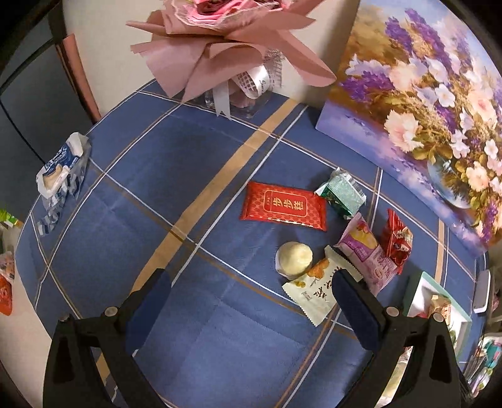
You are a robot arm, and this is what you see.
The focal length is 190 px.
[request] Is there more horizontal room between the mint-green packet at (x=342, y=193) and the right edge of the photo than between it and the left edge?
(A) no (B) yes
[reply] A
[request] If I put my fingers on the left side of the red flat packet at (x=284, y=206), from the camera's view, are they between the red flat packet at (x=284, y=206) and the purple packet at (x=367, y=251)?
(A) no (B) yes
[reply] A
